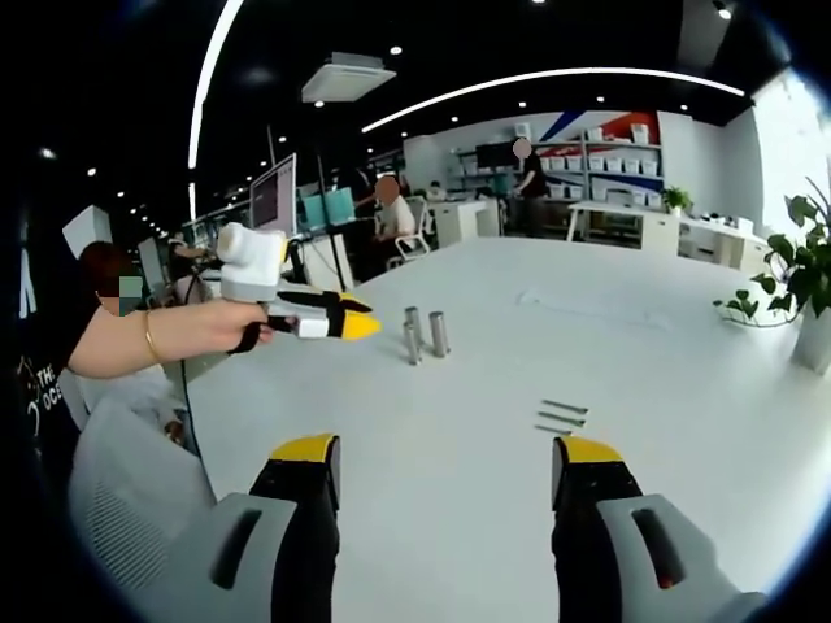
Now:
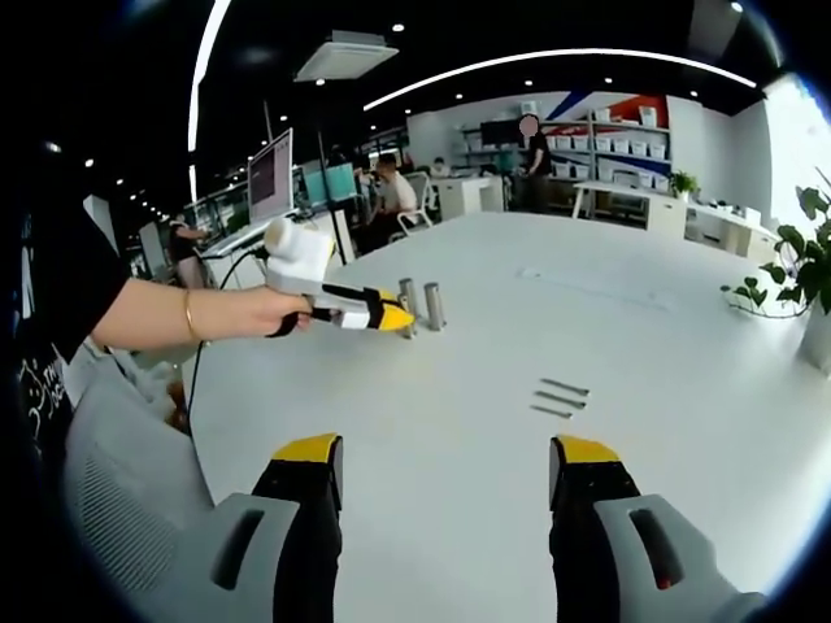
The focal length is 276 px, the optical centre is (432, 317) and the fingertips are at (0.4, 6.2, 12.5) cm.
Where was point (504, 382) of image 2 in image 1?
[506, 403]
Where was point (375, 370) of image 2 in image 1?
[381, 393]
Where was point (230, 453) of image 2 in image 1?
[237, 471]
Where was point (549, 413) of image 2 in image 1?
[549, 431]
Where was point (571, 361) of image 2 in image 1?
[570, 382]
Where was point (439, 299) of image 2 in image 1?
[443, 326]
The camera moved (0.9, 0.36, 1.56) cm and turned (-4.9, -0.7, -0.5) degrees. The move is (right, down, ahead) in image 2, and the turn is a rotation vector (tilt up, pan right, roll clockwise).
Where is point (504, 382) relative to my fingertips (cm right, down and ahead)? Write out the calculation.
Match in image 1: (506, 403)
Lens distortion: small
With the camera's turn undone = (506, 403) rotated by (4.9, 0.7, 0.5) degrees = (507, 379)
Parallax in x = 507 - 504 = 3 px, too small to triangulate
Estimated depth ≈ 27.6 cm
Right of the camera ≈ 7.5 cm
Down from the camera ≈ 6.8 cm
Offset = (right, down, depth) - fingertips = (7.5, 6.8, 27.6) - (0.4, 6.2, 12.5) = (7.1, 0.6, 15.1) cm
If I closed now, would that point be between the fingertips? no
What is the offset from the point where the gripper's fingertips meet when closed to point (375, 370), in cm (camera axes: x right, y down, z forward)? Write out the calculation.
Match in image 1: (381, 393)
Lens distortion: too large to triangulate
Estimated depth ≈ 32.0 cm
Right of the camera ≈ -6.8 cm
Down from the camera ≈ 6.4 cm
Offset = (right, down, depth) - fingertips = (-6.8, 6.4, 32.0) - (0.4, 6.2, 12.5) = (-7.2, 0.2, 19.5) cm
If I closed now, would that point be between the fingertips? no
